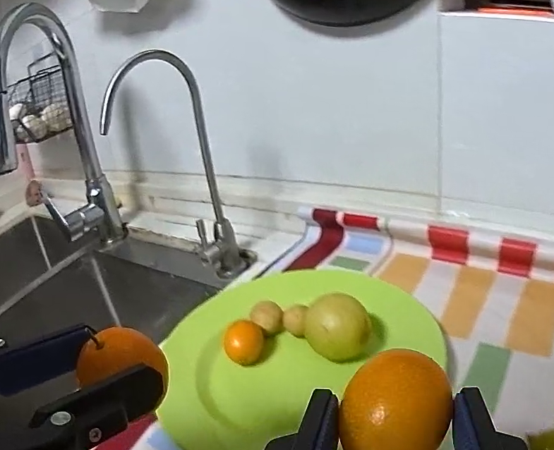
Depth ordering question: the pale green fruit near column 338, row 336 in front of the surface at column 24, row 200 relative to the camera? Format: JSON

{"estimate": true}

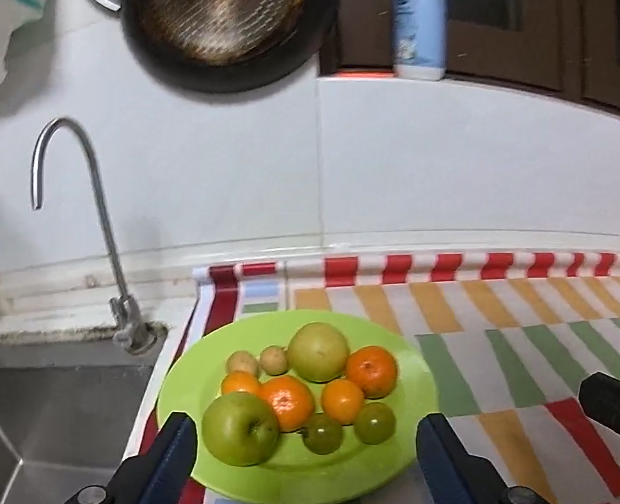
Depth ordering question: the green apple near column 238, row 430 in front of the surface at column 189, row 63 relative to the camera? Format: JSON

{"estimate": true}

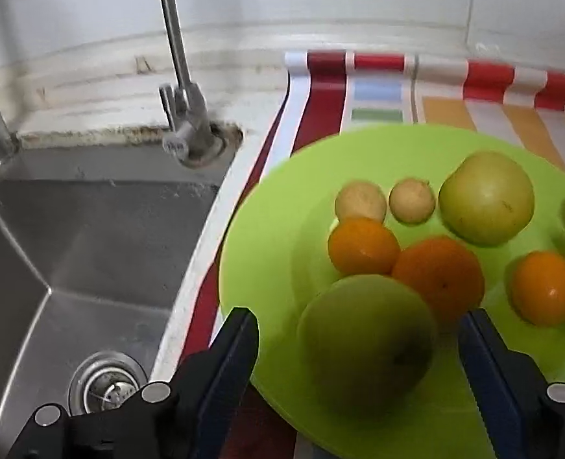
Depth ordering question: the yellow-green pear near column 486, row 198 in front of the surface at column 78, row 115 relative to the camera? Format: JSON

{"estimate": true}

